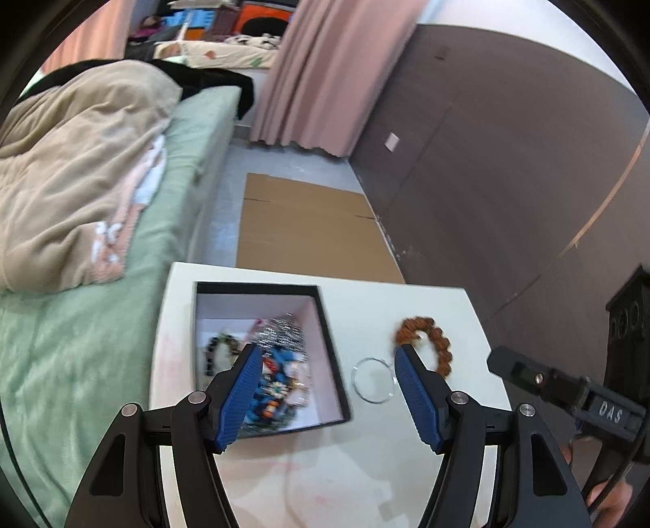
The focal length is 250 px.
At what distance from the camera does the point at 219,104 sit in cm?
60.2

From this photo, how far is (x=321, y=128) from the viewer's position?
4.489 feet

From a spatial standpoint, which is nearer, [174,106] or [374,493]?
[374,493]

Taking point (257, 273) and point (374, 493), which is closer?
point (374, 493)

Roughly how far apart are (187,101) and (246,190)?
0.541 m

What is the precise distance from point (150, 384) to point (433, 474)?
0.972ft

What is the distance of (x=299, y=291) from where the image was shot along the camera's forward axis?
21.2 cm

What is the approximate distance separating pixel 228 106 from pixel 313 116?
789 millimetres

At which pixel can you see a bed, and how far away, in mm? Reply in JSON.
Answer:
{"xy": [195, 134], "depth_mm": 444}

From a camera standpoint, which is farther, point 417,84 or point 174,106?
point 417,84

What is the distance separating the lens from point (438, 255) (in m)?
0.880

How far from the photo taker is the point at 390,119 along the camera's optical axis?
1172 mm

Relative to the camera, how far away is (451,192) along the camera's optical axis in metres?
0.816

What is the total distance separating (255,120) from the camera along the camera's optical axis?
3.929 ft

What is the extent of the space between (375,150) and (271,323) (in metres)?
1.413

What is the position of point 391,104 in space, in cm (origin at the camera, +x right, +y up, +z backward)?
(37.8, 103.6, -115.6)

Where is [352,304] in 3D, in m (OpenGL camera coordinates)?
(0.031, -0.026, -0.294)

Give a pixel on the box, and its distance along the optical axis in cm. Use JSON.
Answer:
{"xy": [331, 353], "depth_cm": 18.8}

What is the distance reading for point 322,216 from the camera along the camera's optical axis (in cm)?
113.4
